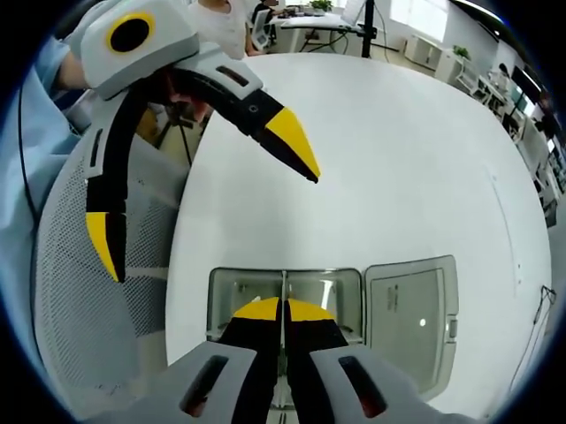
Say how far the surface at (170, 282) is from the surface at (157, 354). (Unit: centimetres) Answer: About 11.6 centimeters
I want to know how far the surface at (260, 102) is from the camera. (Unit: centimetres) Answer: About 10.0 centimeters
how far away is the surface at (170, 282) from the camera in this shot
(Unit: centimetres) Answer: About 17.8 centimeters
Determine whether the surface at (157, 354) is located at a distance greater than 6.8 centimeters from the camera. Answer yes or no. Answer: Yes
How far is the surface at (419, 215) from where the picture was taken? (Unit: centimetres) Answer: About 18.7 centimeters
